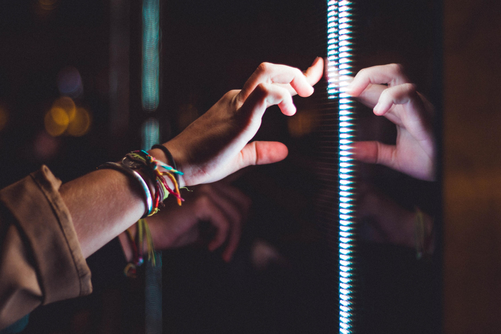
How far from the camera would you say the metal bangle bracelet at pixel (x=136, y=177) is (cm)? The range from the camera to the metal bangle bracelet at pixel (x=136, y=177) is 30.8 centimeters.
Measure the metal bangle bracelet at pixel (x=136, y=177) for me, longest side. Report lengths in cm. The object referred to as the metal bangle bracelet at pixel (x=136, y=177) is roughly 6.0 centimeters long.
